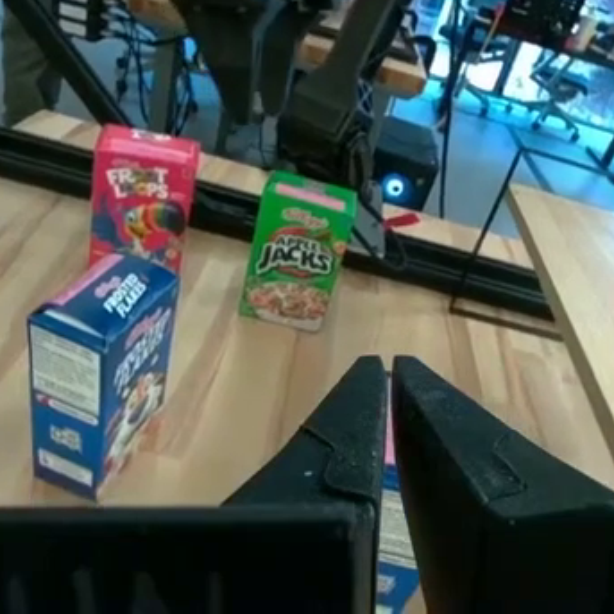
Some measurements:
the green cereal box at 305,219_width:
7.1 centimetres.
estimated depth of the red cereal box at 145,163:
43.7 centimetres.
